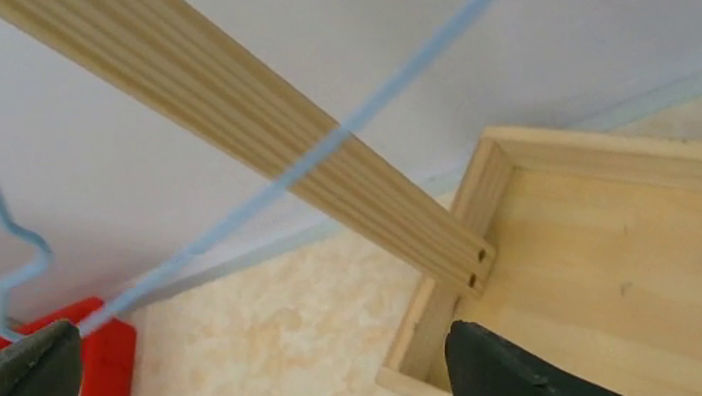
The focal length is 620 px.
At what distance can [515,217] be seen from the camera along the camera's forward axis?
537 millimetres

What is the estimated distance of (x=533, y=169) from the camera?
542 mm

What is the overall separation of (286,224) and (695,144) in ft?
1.284

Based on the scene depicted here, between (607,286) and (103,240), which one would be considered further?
(103,240)

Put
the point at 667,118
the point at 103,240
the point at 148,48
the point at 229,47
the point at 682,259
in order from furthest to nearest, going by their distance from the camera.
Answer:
1. the point at 103,240
2. the point at 667,118
3. the point at 682,259
4. the point at 229,47
5. the point at 148,48

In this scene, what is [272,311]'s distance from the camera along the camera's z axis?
648 mm

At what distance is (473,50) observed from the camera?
20.17 inches

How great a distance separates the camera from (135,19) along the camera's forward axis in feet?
0.819

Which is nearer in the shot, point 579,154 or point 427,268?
point 427,268

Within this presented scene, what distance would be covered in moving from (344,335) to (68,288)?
0.441 m

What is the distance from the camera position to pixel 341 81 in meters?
0.528

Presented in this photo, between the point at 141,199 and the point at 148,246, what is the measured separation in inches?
3.86

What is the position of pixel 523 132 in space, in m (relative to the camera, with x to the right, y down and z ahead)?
(0.136, -0.051, 0.512)

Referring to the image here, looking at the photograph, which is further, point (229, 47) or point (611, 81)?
point (611, 81)

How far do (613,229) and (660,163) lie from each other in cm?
6.1

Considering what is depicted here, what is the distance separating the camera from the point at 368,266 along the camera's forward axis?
1.991 ft

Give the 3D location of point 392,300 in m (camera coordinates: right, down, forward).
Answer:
(0.038, 0.096, 0.574)

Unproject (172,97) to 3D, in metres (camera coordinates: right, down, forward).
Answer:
(-0.079, -0.044, 0.268)

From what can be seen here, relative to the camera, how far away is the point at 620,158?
1.538ft

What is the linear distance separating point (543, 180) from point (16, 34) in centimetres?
43.9

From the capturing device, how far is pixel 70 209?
0.652 meters

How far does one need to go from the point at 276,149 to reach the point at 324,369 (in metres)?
0.321

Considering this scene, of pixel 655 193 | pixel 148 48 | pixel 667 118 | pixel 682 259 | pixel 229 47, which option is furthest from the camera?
pixel 667 118
